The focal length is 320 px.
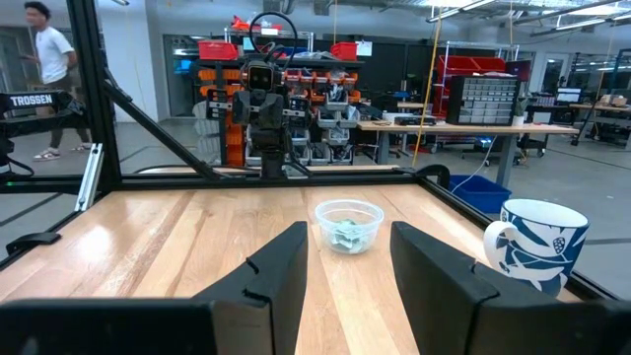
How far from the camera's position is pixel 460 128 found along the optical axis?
7.326 feet

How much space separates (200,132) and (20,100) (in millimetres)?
1823

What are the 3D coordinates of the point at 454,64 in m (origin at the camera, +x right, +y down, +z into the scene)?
(1.413, -1.187, 3.284)

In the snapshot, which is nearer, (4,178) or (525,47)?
(4,178)

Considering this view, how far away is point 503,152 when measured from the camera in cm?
266.3

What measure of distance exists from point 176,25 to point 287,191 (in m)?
5.15

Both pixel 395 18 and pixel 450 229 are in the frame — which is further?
pixel 395 18

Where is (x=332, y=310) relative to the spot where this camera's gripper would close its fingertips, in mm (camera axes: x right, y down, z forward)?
(7, 128, 247)

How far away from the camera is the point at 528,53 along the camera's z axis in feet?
15.69

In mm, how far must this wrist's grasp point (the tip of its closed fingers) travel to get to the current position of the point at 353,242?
364

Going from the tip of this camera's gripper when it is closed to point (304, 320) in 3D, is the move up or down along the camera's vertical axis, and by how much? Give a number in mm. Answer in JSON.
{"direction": "down", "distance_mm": 133}

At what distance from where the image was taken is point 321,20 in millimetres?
4698

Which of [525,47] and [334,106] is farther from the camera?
[525,47]

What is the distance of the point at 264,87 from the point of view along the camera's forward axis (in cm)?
59.1

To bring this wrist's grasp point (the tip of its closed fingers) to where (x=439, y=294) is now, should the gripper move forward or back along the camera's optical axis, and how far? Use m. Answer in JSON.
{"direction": "back", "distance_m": 0.036}

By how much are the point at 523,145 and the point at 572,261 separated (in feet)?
15.89

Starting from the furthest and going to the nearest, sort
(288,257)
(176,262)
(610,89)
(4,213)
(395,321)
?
(610,89) > (4,213) > (176,262) > (395,321) > (288,257)

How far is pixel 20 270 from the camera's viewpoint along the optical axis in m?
0.41

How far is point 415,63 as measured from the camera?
410.2 centimetres

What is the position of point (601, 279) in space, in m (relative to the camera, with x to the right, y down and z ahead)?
(1.570, 0.552, 1.746)

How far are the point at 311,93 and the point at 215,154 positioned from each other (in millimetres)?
911

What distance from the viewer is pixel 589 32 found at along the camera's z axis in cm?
467.6

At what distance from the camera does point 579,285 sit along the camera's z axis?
394mm

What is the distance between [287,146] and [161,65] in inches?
200.02

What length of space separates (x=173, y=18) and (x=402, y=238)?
5.72 meters

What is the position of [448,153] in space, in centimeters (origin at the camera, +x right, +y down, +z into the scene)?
(165.2, -32.9, 402.4)

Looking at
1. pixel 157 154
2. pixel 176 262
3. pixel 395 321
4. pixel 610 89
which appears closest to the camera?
pixel 395 321
